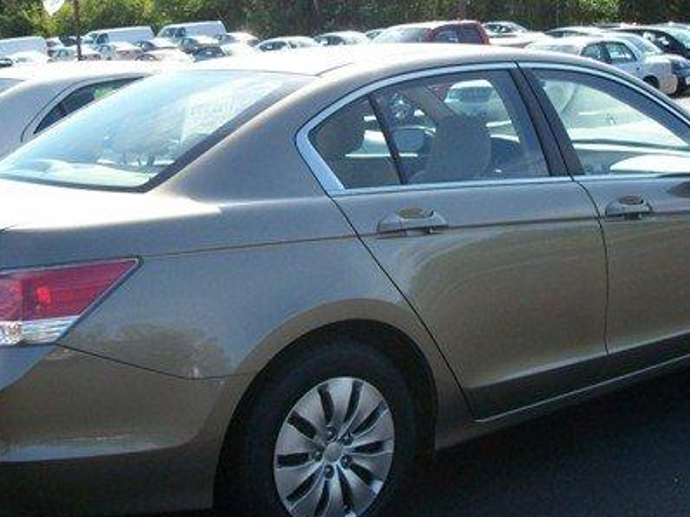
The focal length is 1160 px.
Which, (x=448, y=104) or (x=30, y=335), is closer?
(x=30, y=335)

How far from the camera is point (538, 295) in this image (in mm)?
4178

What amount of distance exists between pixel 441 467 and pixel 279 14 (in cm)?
6228

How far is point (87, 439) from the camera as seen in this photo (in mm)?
3223

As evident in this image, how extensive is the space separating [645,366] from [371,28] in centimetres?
5783

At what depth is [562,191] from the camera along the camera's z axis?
4321 millimetres

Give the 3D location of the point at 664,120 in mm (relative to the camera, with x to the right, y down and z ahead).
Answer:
(1365, -589, 4972)

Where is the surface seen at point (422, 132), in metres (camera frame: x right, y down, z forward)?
(0.27, -0.45, 4.13)

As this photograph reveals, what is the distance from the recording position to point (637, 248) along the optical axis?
4520 millimetres

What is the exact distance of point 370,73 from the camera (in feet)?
13.3

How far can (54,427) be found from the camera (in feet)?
10.4

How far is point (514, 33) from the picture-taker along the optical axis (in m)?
42.7

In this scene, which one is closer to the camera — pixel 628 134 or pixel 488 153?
pixel 488 153

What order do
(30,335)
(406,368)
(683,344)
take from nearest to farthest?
(30,335) → (406,368) → (683,344)

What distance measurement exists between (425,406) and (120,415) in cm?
116

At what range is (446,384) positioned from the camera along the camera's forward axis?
155 inches

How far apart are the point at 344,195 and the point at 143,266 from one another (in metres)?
0.77

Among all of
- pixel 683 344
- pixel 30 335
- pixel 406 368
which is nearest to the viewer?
pixel 30 335

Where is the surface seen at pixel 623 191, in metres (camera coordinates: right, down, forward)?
(1.08, -0.26, 4.53)

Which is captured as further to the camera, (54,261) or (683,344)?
(683,344)

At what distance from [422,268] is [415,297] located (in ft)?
0.34

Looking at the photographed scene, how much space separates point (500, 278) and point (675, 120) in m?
1.45

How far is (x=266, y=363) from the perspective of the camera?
3457mm
